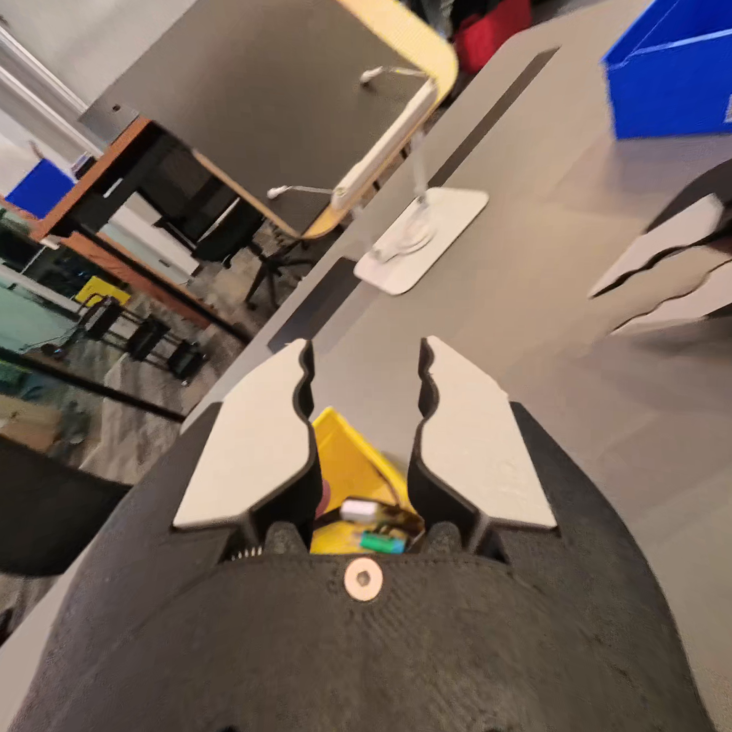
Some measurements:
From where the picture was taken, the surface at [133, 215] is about 3093 mm away.
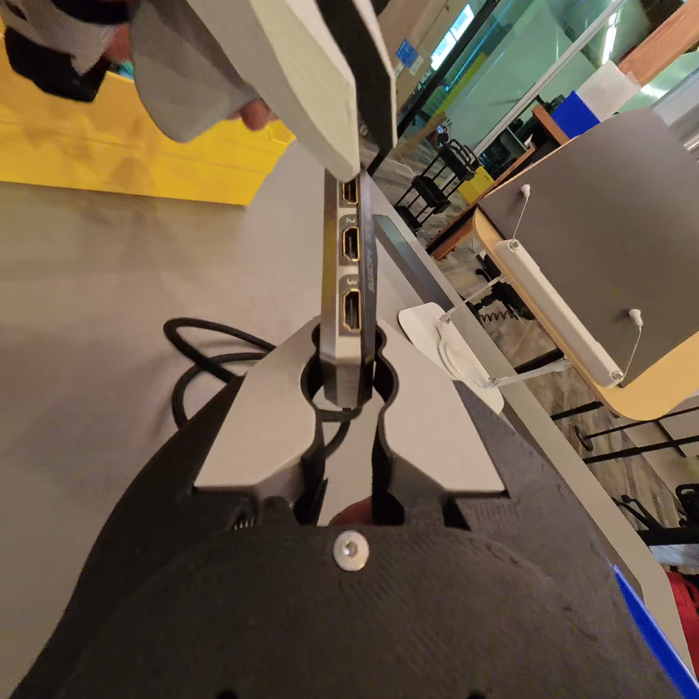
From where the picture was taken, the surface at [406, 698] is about 36 mm away.
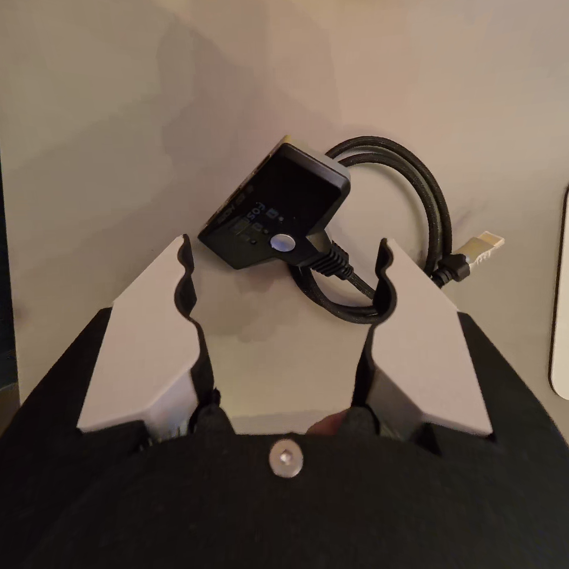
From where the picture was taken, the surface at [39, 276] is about 174 mm away.
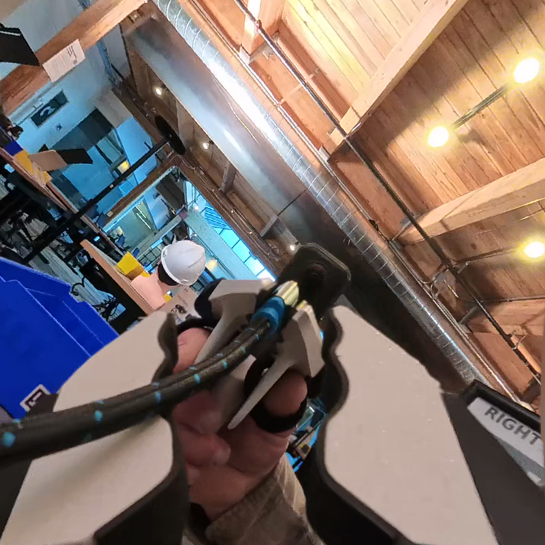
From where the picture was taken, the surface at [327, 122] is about 4629 mm away.
